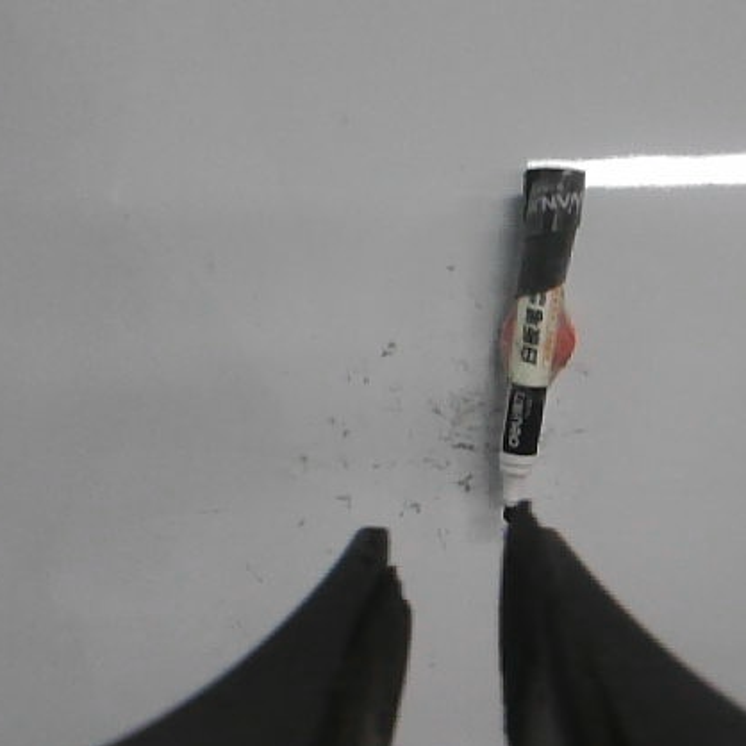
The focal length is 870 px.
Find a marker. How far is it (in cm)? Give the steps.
Location: (554, 188)
Edge pixels: (511, 335), (559, 340)
Size in the image = sqrt((559 - 511)**2 + (340 - 335)**2) = 48 px
Actual size ~ 1.8 cm
Depth = focal length * actual size / size in the image = 870 * 1.8 / 48 = 32.6 cm
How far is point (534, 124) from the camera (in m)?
0.33
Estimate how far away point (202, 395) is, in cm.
35.5
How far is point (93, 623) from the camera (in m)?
0.38
